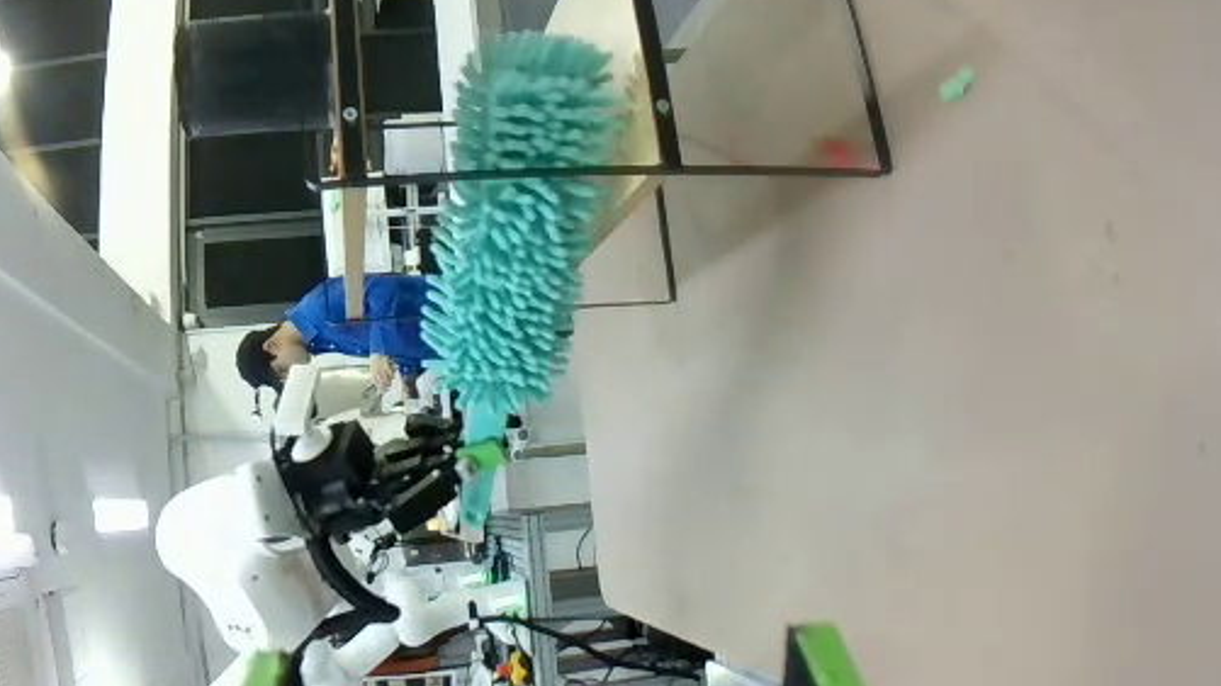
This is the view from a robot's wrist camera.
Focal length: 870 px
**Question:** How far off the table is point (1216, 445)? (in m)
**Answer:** approximately 0.000 m

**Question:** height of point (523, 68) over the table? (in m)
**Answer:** approximately 0.224 m

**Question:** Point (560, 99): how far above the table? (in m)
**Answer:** approximately 0.203 m

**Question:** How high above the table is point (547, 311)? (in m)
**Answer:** approximately 0.203 m

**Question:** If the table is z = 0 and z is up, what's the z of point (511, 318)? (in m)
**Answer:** approximately 0.228 m

